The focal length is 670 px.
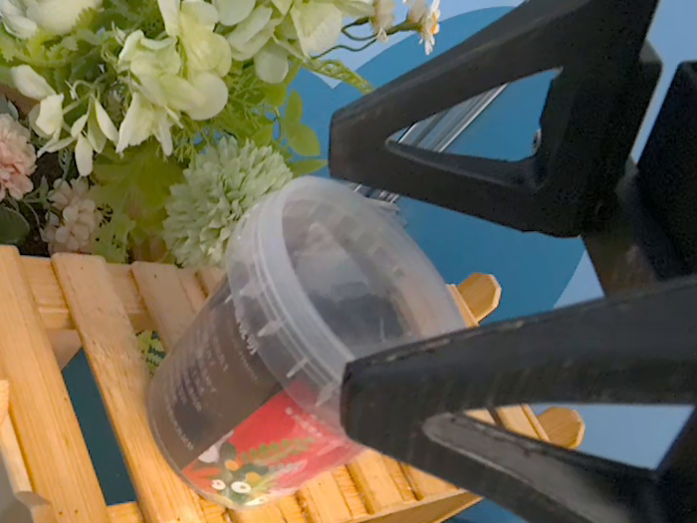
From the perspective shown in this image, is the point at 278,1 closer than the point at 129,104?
No

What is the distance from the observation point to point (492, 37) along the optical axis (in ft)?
0.60

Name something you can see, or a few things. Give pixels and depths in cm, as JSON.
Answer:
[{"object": "seed container", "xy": [293, 334], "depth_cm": 14.2}]

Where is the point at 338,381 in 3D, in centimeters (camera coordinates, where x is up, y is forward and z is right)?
(-2.4, 14.3, -0.3)

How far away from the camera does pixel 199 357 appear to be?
161mm

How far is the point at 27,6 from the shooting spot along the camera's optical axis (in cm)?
27.8

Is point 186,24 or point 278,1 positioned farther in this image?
point 278,1

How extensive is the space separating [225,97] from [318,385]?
168 millimetres

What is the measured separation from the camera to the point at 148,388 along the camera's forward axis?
17.9cm

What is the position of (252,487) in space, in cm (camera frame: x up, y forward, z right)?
(-5.6, 17.2, -2.5)

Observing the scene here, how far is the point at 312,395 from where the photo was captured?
146 mm

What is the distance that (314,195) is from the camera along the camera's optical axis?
17.2cm

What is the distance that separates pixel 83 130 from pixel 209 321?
0.14 metres

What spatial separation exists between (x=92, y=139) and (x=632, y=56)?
7.14 inches

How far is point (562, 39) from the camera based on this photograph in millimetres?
180

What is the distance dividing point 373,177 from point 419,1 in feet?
0.63

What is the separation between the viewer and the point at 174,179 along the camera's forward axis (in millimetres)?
301
